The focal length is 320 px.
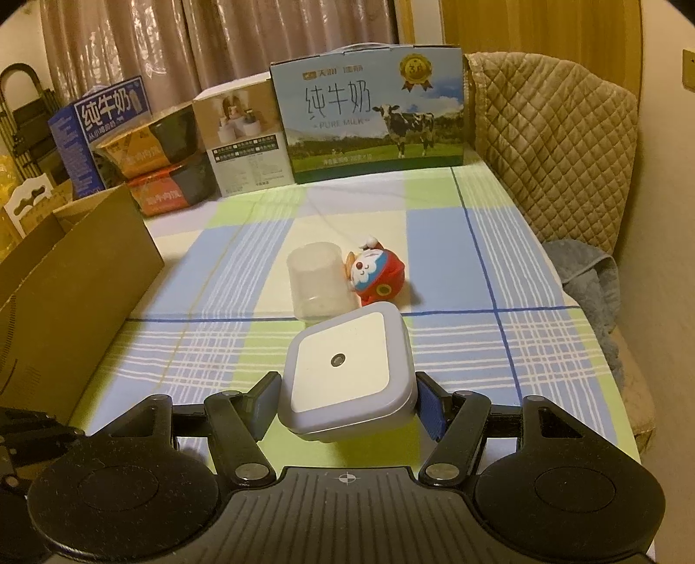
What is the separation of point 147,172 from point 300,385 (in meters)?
0.516

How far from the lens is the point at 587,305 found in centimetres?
51.8

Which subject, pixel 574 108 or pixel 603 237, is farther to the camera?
pixel 603 237

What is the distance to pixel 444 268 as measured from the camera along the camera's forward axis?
1.013 ft

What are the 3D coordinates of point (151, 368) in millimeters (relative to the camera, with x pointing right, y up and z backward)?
(-189, -67, -267)

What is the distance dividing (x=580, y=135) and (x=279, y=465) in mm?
721

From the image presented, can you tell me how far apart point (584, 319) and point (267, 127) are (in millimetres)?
474

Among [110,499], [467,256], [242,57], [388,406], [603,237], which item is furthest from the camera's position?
[242,57]

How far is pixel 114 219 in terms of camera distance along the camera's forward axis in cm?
29.1

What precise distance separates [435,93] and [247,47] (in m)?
1.181

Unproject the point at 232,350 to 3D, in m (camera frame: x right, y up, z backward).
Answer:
(-0.102, -0.045, -0.273)

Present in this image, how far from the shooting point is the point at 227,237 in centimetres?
41.2

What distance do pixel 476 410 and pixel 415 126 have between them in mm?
455

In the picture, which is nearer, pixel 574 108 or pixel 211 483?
pixel 211 483

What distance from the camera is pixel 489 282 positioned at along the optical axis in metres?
0.287

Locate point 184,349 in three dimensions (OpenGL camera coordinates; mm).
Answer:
(-156, -48, -279)

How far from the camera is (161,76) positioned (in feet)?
3.560

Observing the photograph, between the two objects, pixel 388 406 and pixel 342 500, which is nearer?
pixel 342 500

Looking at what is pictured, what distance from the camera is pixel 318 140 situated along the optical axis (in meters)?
0.443

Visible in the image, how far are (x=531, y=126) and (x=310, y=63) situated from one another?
1.328 feet

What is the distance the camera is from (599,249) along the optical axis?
56.0cm

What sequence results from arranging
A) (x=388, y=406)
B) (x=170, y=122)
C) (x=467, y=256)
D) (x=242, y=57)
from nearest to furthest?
(x=388, y=406), (x=467, y=256), (x=170, y=122), (x=242, y=57)

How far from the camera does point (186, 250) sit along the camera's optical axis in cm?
40.4
